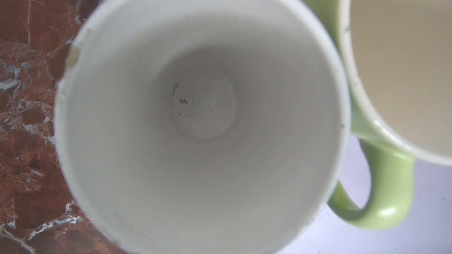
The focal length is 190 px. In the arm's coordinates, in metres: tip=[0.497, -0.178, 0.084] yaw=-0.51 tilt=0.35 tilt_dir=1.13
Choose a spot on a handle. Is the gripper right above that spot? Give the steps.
Handle: pixel (385, 211)
Spot straight below the gripper: (205, 174)
Gap right in the image ≈ 0.067 m
Gap up in the image ≈ 0.023 m (measured in the arm's xy plane; from this camera angle, the point appears below the landing spot)
Image right, in the arm's axes = (cos(yaw), sin(yaw)) = (cos(-0.51), sin(-0.51)) = (0.873, -0.488)
Image up, in the arm's axes = (-sin(yaw), cos(yaw)) = (0.488, 0.873)
Move = gap right × image right + gap up × image up = 0.067 × (0.873, -0.488) + 0.023 × (0.488, 0.873) = (0.070, -0.013) m
Target = tip + move = (0.497, -0.178) + (0.070, -0.013) = (0.567, -0.191) m
Distance to move = √(0.070² + (-0.013)²) = 0.071 m
Lined up (within 0.02 m)? 0.071 ≥ 0.02, so no
